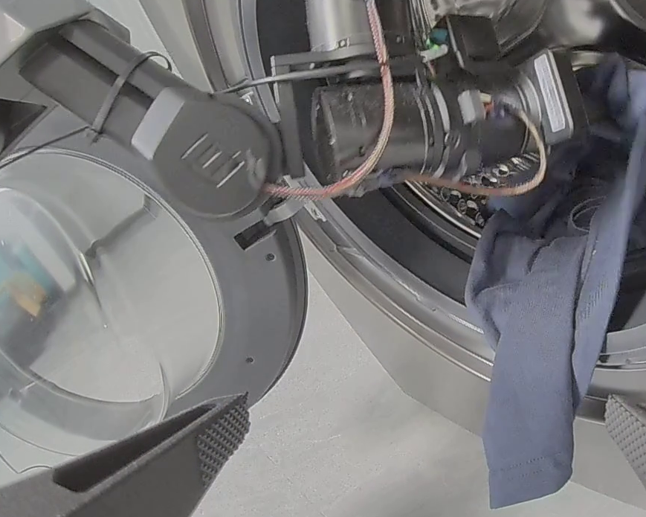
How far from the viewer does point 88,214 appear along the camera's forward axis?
0.338 m

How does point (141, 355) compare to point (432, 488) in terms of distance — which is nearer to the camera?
point (141, 355)

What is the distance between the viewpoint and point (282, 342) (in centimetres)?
41.7

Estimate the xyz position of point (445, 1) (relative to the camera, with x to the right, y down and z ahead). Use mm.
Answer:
(141, -321, 400)

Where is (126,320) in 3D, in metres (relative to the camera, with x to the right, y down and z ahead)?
(-0.208, 0.067, 0.401)

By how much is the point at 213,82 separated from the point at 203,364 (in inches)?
11.45

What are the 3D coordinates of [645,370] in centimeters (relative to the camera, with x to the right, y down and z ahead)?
(17.9, 7.2, 17.0)

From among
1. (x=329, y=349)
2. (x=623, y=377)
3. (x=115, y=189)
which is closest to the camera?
(x=623, y=377)

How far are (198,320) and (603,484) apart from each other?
0.475 metres

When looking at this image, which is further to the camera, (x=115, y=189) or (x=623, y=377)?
(x=115, y=189)

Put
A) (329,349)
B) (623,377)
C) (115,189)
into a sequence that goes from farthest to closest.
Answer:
(329,349)
(115,189)
(623,377)

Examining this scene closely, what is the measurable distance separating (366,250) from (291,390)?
0.573 metres

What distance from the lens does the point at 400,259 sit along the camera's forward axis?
320mm

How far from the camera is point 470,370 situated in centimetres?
34.5

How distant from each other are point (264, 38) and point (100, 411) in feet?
1.482

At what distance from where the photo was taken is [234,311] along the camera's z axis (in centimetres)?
39.1

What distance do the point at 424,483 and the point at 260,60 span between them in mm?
565

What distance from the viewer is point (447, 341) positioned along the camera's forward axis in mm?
340

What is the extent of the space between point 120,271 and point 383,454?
46.8 centimetres

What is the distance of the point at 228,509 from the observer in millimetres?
668

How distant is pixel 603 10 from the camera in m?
0.255

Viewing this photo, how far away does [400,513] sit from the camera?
500 mm

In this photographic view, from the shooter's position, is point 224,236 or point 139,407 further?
point 139,407
